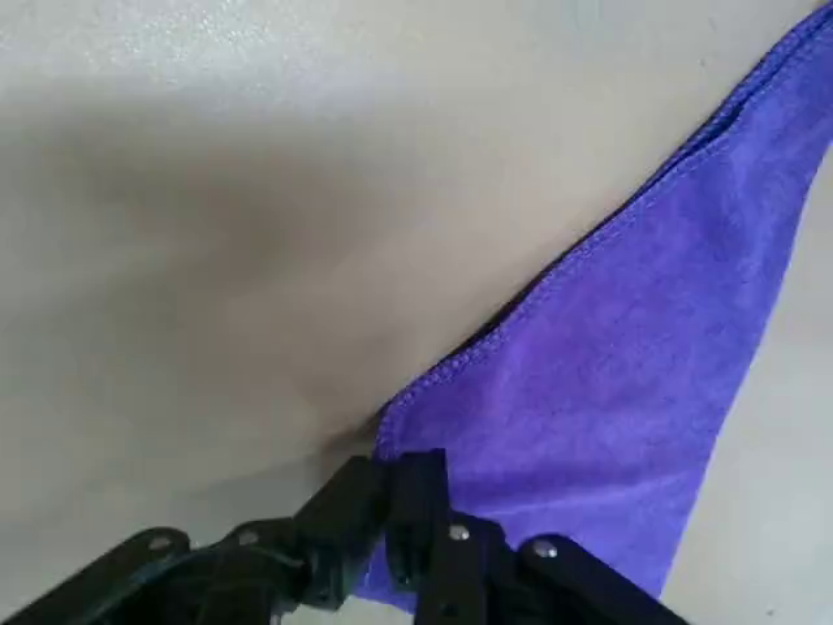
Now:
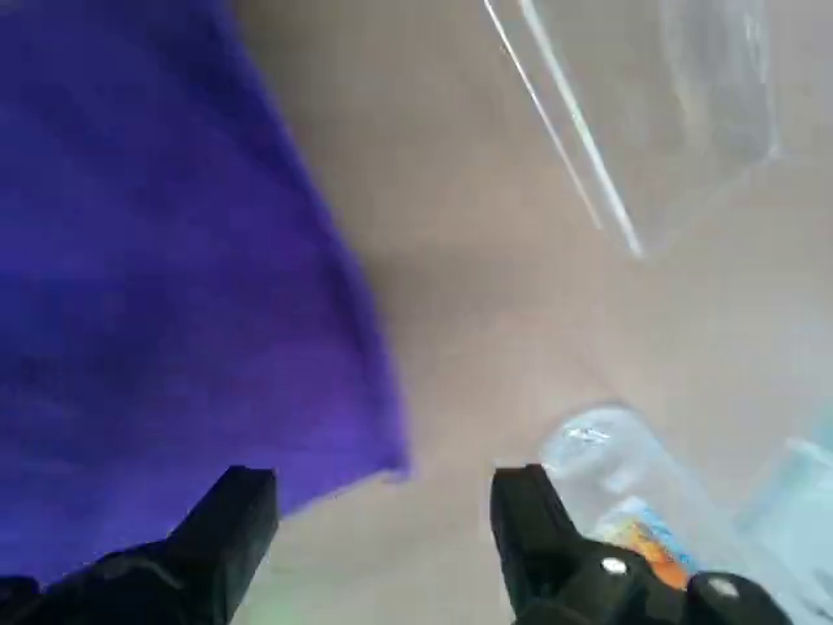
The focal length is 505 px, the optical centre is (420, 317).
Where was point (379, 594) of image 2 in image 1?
out of view
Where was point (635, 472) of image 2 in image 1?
out of view
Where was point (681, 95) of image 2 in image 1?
out of view
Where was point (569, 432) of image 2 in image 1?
out of view
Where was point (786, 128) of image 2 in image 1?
out of view
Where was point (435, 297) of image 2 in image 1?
out of view
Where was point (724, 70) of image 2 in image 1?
out of view
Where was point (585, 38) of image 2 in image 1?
out of view
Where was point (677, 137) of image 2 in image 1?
out of view
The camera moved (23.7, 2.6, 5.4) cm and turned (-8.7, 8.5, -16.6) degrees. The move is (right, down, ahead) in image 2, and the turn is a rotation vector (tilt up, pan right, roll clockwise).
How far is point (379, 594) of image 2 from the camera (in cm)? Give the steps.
Same point in image 1: out of view, so can't triangulate
Depth by eye ≈ 43.9 cm
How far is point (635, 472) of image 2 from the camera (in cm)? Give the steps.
Same point in image 1: out of view, so can't triangulate
Depth by eye ≈ 32.9 cm
